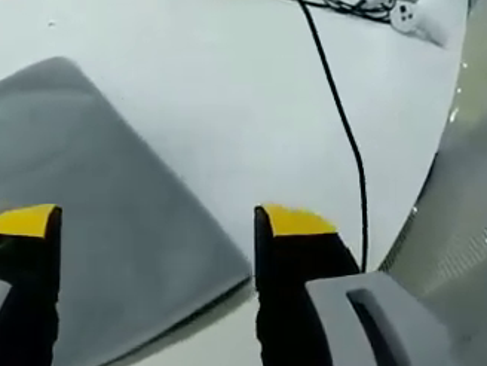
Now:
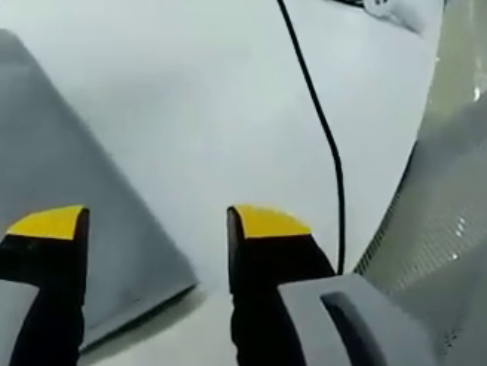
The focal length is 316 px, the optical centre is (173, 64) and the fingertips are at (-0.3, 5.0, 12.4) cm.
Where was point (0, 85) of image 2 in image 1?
[63, 108]
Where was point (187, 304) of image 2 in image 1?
[240, 297]
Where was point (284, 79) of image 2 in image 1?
[316, 98]
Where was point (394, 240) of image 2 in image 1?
[417, 241]
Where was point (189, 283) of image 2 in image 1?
[241, 278]
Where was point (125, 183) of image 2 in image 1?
[187, 196]
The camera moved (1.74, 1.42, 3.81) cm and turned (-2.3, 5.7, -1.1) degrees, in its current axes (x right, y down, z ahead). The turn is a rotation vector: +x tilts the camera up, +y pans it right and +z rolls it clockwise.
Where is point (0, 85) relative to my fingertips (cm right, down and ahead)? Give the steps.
Match in image 1: (63, 108)
Lens distortion: too large to triangulate
Depth ≈ 28.3 cm
Right of the camera ≈ -17.4 cm
Down from the camera ≈ 2.1 cm
From the fingertips = (right, down, depth) − fingertips = (-17.4, 2.1, 28.3) − (-0.3, 5.0, 12.4) = (-17.1, -2.9, 15.9) cm
Would the fingertips close on that exact spot? no
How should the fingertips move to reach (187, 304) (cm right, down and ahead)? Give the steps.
Match in image 1: (240, 297)
Lens distortion: too large to triangulate
Depth ≈ 14.5 cm
Right of the camera ≈ 0.8 cm
Down from the camera ≈ 13.9 cm
From the fingertips = (right, down, depth) − fingertips = (0.8, 13.9, 14.5) − (-0.3, 5.0, 12.4) = (1.1, 8.9, 2.1) cm
Would the fingertips close on that exact spot? no
